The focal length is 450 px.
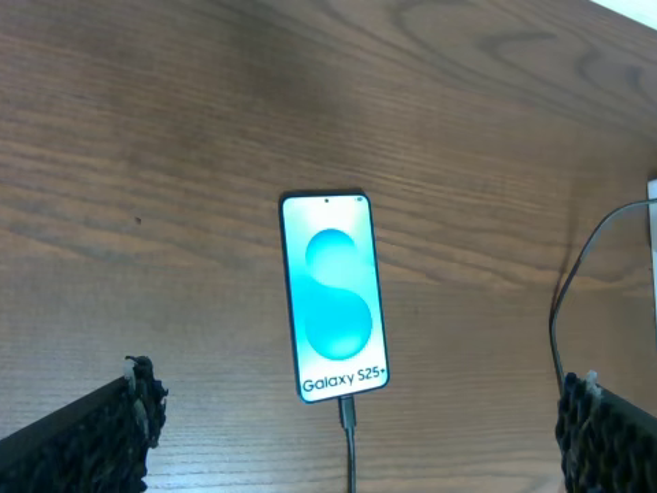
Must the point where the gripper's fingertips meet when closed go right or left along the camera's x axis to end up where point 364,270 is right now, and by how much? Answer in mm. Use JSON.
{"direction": "right", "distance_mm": 23}

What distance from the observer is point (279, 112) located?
359mm

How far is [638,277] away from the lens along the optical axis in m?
0.48

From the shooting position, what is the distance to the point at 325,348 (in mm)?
338

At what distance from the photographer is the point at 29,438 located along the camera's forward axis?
0.231ft

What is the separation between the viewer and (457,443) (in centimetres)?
37.9

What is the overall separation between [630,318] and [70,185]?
21.51 inches

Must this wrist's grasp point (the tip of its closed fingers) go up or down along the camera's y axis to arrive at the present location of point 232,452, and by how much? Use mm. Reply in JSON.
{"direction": "down", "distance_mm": 112}

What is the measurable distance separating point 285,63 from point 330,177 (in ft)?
0.33

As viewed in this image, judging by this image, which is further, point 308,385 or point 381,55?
point 381,55

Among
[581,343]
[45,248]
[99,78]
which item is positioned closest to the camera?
[45,248]

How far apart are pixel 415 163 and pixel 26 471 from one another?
36.6 cm

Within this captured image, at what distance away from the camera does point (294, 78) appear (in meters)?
0.37

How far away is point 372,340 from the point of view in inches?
13.90

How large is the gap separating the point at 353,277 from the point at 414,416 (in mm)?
130

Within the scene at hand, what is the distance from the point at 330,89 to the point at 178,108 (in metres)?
0.12

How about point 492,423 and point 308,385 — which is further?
point 492,423

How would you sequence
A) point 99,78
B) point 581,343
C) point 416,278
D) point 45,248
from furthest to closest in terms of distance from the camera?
point 581,343
point 416,278
point 99,78
point 45,248

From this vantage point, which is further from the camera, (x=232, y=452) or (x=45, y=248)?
(x=232, y=452)

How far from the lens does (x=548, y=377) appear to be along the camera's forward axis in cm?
42.0

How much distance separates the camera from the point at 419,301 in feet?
1.25

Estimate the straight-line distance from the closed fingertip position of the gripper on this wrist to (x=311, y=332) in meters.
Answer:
0.24

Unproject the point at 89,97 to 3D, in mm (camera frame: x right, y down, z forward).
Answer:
(-162, -101, 314)

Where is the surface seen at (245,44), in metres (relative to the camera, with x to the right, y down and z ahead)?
(-0.065, -0.159, 0.356)

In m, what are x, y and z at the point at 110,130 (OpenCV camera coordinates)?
(-0.149, -0.079, 0.316)

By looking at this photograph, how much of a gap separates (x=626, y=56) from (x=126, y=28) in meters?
0.55

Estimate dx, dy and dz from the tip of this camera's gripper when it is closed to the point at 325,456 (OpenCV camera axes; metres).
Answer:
(-0.009, 0.127, 0.245)
